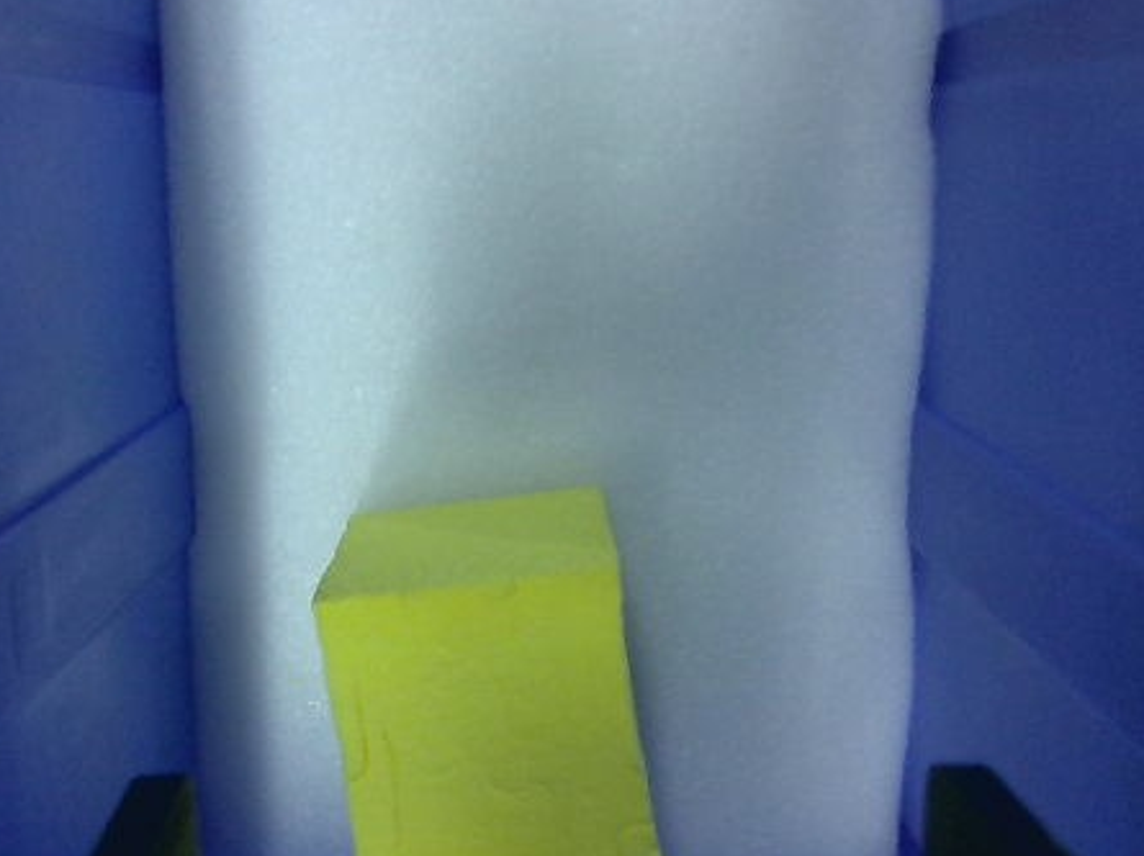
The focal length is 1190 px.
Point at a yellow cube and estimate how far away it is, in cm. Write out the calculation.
Location: (487, 692)
Edge pixels: (336, 721), (631, 677)
Size in pixels = √((631 − 336)² + (721 − 677)²) = 298 px
True size ≈ 5.7 cm
Depth = focal length × true size / size in pixels = 1190 × 5.7 / 298 = 22.8 cm
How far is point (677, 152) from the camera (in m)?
0.264
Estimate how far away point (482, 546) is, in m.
0.246
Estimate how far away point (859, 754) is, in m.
0.284
